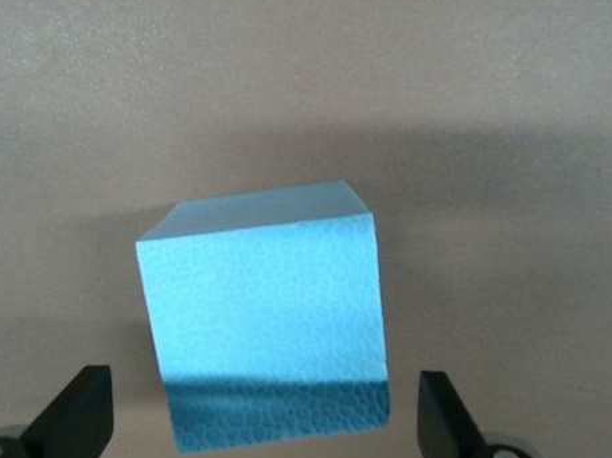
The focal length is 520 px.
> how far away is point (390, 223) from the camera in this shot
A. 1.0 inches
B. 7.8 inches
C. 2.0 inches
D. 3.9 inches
B
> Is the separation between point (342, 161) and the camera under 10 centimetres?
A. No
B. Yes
A
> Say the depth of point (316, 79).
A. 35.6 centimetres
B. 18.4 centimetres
B
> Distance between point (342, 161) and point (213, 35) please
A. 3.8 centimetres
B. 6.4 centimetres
B
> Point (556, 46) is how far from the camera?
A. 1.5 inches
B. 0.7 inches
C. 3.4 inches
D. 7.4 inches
D
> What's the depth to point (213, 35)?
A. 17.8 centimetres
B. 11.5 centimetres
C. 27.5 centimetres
A
